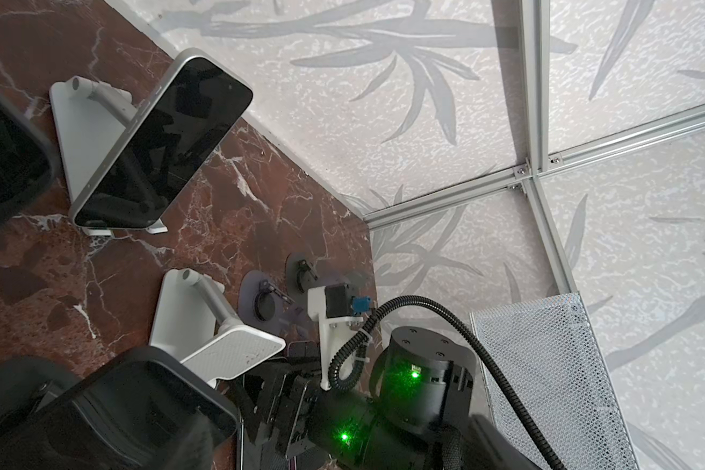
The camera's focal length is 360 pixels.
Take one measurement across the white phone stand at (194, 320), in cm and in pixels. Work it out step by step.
Actual size ≈ 10.5 cm
Endpoints: (159, 297), (258, 363)
Size in pixels = √((258 - 159)² + (363 - 297)²) = 119 px
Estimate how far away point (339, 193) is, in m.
0.807
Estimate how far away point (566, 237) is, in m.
0.717
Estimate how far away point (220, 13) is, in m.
0.423
